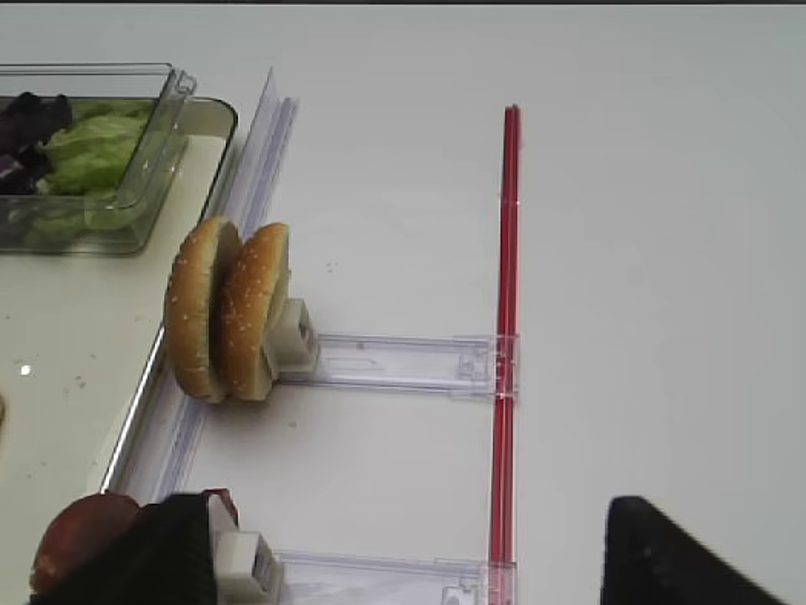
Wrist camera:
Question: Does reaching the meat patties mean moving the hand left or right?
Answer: left

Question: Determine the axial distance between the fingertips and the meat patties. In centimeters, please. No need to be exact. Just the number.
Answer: 14

